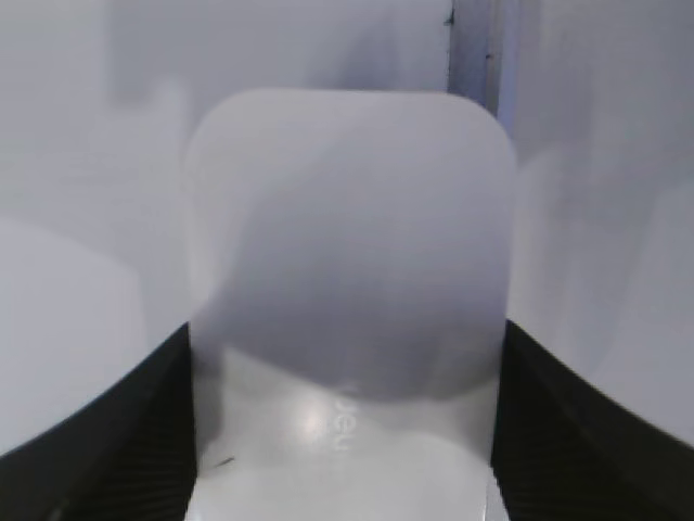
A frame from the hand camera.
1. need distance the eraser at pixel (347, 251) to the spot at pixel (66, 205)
96 millimetres
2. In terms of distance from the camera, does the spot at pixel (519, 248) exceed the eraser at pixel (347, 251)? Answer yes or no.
yes
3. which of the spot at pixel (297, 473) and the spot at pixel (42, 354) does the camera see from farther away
the spot at pixel (42, 354)
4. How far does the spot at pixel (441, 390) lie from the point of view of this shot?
106 millimetres
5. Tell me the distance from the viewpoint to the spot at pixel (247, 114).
98 millimetres
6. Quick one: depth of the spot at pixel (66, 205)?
153 millimetres
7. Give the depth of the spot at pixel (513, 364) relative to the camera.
101 millimetres
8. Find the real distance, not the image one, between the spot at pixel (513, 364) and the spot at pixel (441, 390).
15 millimetres
